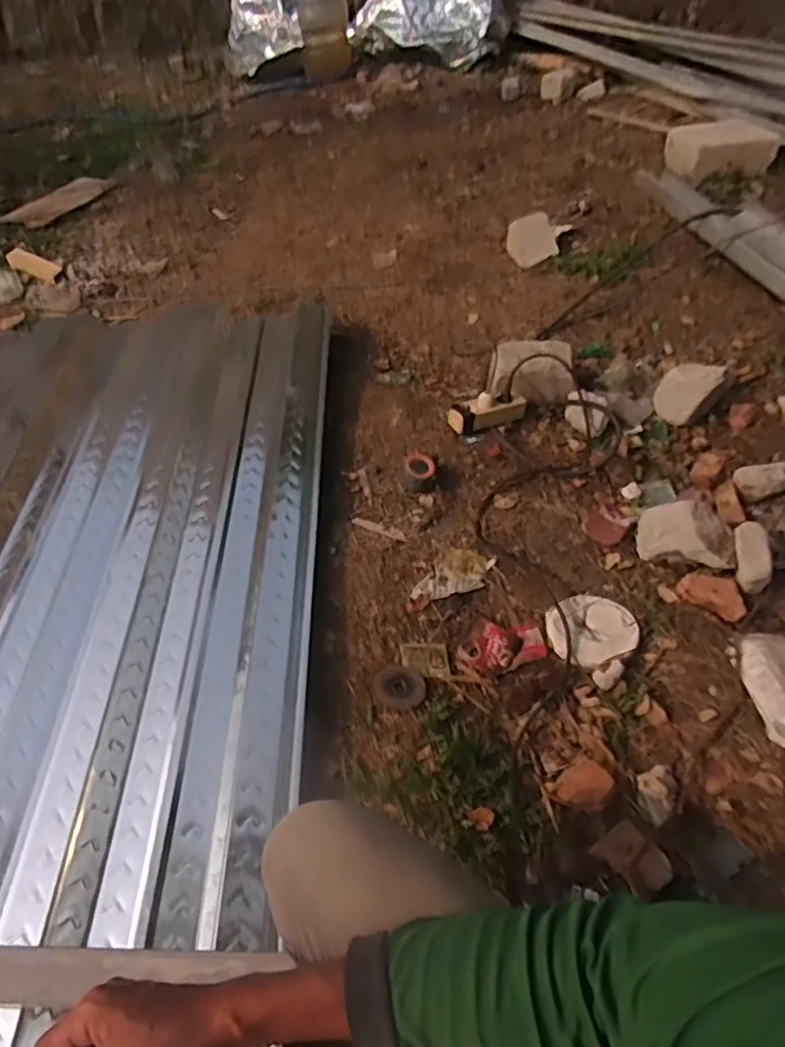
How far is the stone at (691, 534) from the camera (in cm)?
104.1
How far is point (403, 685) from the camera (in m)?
0.946
